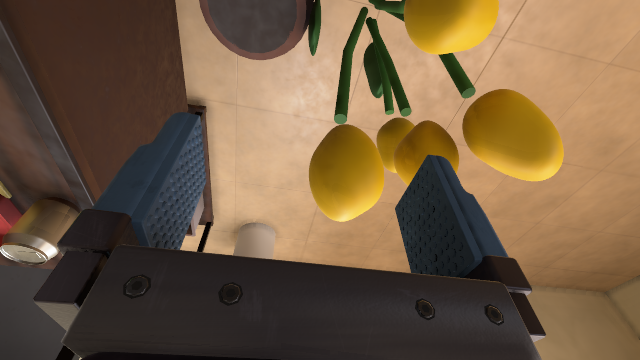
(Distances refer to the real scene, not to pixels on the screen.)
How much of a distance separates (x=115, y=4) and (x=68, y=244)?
0.731 meters

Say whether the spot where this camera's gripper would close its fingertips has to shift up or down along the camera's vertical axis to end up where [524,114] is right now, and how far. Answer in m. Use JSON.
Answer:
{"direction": "up", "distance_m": 0.067}

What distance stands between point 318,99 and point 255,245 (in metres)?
0.990

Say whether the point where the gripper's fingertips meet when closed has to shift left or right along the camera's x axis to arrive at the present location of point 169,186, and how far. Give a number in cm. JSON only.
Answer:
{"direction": "left", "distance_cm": 4.3}

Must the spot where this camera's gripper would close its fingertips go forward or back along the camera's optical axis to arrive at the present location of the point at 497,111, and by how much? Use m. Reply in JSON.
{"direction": "forward", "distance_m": 0.199}

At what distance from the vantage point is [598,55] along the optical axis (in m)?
1.165

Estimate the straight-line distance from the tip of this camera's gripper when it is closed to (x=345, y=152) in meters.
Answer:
0.187

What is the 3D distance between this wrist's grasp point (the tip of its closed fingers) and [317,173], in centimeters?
19.0

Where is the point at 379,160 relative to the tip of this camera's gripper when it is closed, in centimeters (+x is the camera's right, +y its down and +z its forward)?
(6.9, -1.6, 18.7)

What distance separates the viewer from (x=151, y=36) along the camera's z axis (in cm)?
74.7

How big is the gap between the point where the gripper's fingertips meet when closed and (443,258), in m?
0.065

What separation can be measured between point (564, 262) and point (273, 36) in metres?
2.801

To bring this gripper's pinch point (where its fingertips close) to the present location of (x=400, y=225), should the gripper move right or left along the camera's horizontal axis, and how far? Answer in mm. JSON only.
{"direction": "right", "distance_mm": 43}

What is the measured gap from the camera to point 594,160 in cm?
155.8

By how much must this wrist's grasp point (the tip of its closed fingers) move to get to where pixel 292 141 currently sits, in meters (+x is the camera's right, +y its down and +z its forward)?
(-0.135, -0.188, 1.316)

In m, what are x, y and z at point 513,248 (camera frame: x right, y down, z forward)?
(1.453, 0.515, 2.160)

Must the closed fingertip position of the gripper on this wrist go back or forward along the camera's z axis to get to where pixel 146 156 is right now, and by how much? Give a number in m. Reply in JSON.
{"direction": "back", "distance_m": 0.042}

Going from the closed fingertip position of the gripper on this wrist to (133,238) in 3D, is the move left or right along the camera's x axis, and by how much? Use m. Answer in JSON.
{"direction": "left", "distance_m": 0.046}

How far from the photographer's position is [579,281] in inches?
100.26

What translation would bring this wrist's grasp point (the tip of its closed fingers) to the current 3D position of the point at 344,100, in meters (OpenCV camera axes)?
(0.042, -0.118, 0.316)
